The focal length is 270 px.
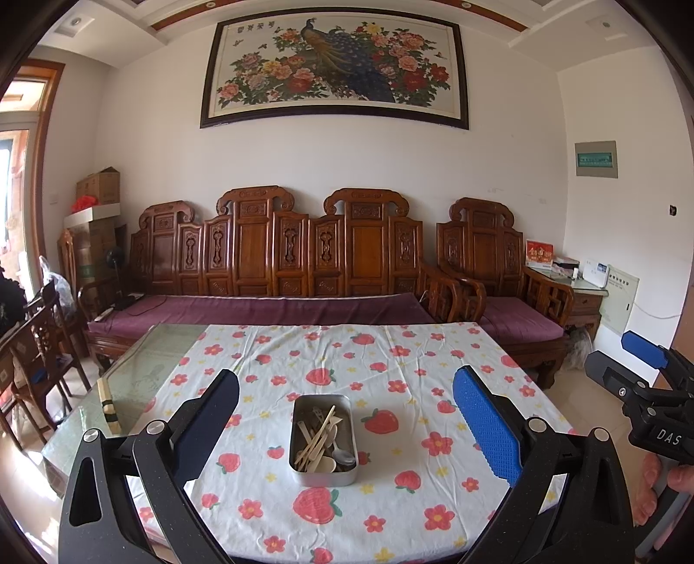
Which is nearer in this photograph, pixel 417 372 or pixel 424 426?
pixel 424 426

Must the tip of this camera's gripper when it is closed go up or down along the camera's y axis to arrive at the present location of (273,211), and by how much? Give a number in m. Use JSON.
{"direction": "up", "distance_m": 0.556}

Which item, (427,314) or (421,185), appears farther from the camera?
(421,185)

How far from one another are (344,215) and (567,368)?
1.934m

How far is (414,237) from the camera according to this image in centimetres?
160.3

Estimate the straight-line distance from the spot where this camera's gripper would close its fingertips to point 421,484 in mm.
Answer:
432

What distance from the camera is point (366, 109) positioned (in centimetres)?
138.6

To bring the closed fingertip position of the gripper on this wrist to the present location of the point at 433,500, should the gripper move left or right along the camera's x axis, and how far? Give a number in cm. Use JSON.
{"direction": "right", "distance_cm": 15.6}

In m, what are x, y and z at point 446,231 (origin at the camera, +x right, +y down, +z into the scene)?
(0.646, -0.410, 1.609)

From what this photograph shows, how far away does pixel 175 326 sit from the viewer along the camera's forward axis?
93.4 centimetres

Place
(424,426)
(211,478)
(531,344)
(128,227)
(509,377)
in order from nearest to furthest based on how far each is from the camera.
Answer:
(211,478), (424,426), (509,377), (531,344), (128,227)

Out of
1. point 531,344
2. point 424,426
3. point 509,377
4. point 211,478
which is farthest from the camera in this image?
point 531,344

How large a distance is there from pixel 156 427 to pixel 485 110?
216.0 cm

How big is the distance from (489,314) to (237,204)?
162.7 centimetres

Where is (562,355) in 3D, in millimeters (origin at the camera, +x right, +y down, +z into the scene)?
(1289, 359, 1178)

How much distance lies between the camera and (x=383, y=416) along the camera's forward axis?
573 mm

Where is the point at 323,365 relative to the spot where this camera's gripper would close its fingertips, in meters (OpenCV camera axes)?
(-0.068, 0.173, 0.633)

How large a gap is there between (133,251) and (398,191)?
197.6 cm

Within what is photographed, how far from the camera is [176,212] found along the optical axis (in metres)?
1.511

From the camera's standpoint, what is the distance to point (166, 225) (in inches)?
60.07

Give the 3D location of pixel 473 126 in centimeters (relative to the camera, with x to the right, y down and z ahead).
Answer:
(87.3, -116.4, 142.2)

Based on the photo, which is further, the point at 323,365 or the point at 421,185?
the point at 421,185

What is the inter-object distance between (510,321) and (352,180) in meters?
1.239

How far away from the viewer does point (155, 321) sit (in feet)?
3.860

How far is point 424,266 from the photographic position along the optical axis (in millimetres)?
1526

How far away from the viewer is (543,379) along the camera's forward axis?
1.254 metres

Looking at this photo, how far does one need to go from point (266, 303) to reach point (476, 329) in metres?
1.110
